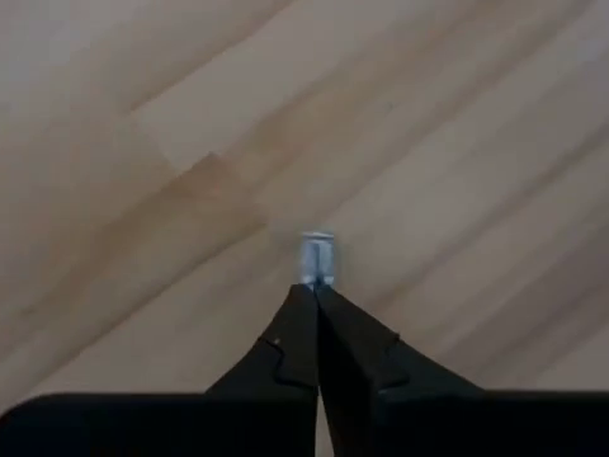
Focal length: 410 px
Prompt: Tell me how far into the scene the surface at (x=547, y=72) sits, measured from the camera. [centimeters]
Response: 13.5cm

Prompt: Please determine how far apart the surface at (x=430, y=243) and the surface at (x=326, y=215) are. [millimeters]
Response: 33mm

